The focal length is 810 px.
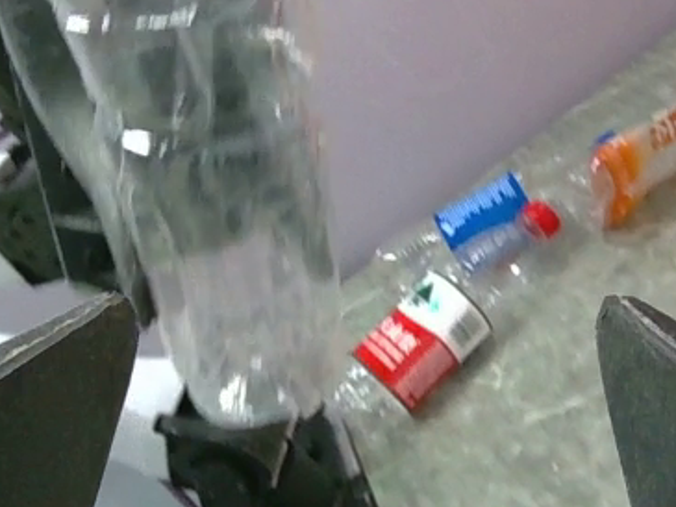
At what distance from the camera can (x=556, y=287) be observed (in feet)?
2.029

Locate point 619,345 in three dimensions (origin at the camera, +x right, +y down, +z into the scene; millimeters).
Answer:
(48, 16, 134)

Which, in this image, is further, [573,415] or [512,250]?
[512,250]

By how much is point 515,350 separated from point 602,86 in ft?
1.120

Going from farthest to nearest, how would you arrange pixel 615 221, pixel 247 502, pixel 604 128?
1. pixel 604 128
2. pixel 615 221
3. pixel 247 502

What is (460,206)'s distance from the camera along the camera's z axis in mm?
673

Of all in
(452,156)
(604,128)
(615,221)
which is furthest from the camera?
(452,156)

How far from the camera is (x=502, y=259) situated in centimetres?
63.1

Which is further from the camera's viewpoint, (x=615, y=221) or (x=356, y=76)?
(x=356, y=76)

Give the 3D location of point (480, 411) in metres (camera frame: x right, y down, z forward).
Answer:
(0.103, 0.113, 0.575)

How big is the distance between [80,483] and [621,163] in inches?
20.91

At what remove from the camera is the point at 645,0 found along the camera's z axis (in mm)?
790

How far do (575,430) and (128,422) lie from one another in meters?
0.279

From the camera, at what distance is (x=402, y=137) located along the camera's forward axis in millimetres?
790

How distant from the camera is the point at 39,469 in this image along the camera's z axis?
0.117 m

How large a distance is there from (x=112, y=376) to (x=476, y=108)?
0.695 m

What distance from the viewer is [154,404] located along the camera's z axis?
1.666 feet

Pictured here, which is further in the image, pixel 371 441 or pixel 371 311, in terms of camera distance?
pixel 371 311

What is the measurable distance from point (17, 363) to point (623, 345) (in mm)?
92

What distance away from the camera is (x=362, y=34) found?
740mm

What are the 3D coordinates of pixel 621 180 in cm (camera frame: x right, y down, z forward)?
(21.4, -5.5, 58.9)

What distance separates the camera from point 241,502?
51.3cm

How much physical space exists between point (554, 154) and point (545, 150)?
15 mm
